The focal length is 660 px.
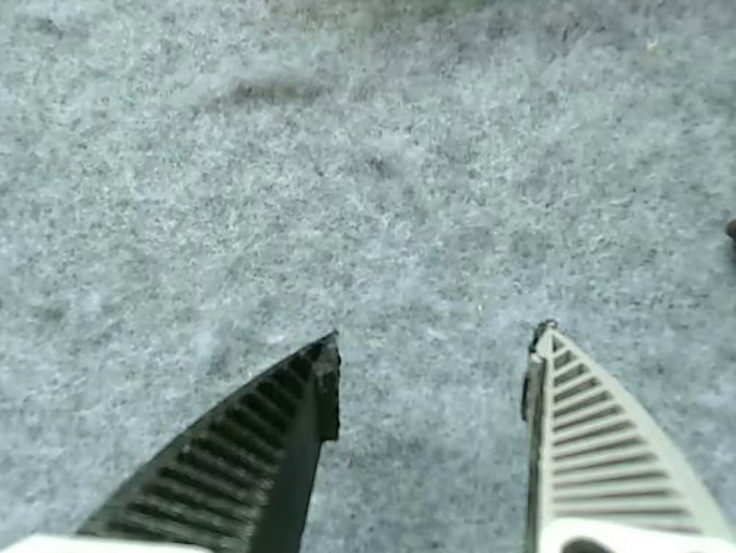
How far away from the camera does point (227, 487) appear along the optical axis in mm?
92

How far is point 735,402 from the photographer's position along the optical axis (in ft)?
0.426

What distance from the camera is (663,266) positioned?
0.438 ft

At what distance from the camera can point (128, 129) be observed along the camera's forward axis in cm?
15.3

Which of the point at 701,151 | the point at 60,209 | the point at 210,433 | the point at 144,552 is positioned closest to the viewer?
the point at 144,552

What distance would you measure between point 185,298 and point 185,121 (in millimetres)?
41

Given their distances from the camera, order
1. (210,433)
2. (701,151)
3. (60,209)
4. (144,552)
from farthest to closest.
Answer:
(60,209) → (701,151) → (210,433) → (144,552)

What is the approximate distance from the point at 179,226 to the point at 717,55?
0.394 feet

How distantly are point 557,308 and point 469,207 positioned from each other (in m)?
0.028

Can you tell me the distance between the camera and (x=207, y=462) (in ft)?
0.315

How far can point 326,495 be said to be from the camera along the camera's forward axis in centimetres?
14.1

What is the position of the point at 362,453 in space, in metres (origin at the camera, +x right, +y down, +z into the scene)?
(-0.001, 0.037, 0.140)

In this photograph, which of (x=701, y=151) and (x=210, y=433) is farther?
(x=701, y=151)

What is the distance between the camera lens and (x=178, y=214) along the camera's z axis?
0.150 meters

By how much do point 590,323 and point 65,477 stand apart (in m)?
0.119

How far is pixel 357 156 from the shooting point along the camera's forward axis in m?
0.144

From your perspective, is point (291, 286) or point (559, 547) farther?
point (291, 286)

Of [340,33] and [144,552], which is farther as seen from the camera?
[340,33]

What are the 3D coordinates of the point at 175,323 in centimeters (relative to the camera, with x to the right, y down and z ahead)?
(-4.3, 1.0, 14.8)

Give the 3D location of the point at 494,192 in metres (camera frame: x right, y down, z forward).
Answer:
(0.027, -0.018, 0.139)

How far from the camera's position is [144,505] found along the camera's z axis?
0.289 ft

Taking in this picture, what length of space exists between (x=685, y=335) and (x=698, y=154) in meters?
0.037

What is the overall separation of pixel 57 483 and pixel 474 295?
10.1 centimetres
